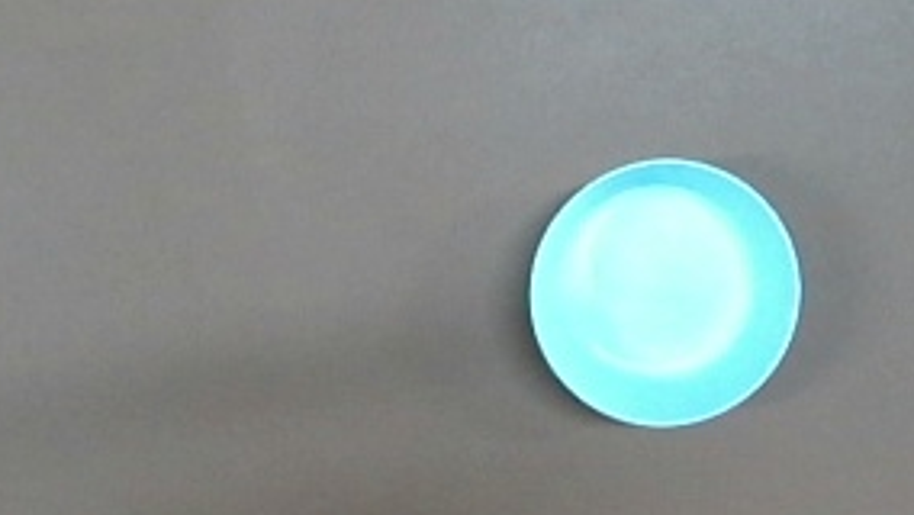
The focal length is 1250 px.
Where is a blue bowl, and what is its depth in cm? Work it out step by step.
Pixel: (667, 265)
Edge pixels: (568, 388), (759, 197)
Apparent span = √((759 - 568)² + (388 - 197)²) = 270 px
Real span ≈ 12.2 cm
Distance from the camera = focal length × real span / apparent span = 1250 × 12.2 / 270 = 56.5 cm
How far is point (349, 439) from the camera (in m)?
0.615
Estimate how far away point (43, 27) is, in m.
0.586
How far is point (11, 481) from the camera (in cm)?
62.9
